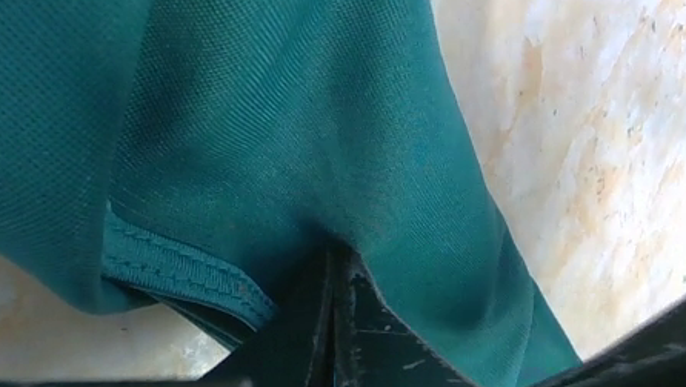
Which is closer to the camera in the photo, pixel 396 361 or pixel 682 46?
pixel 396 361

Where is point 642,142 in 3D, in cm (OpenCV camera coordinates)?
(12.6, -2.2, 27.9)

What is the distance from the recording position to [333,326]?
0.10 metres

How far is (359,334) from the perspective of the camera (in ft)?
0.32

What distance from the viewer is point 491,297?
18.6 cm

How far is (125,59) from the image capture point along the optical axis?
0.306ft

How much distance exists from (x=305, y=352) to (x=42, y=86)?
5.0 centimetres

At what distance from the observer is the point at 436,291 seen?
169 mm

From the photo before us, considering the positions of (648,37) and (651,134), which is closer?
(648,37)

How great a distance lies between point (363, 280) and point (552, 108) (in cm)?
11.9

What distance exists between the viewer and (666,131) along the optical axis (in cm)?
29.8

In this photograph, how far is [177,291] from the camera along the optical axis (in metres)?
0.11

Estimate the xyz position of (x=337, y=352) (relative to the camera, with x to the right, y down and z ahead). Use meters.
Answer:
(-0.001, 0.022, 0.093)

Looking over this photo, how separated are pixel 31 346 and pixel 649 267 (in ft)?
0.98

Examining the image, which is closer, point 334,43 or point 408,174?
point 334,43

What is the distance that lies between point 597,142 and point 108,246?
197mm

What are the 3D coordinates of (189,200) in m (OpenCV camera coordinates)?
(-0.027, 0.001, 0.115)

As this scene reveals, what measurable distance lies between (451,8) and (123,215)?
3.92 inches

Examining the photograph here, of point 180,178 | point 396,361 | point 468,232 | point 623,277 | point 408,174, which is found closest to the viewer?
point 396,361

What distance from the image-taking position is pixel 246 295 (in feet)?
0.41

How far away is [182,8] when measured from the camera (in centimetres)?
9.9

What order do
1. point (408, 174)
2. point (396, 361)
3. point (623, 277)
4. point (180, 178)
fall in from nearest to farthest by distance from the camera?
point (396, 361) < point (180, 178) < point (408, 174) < point (623, 277)

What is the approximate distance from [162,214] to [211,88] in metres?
0.02
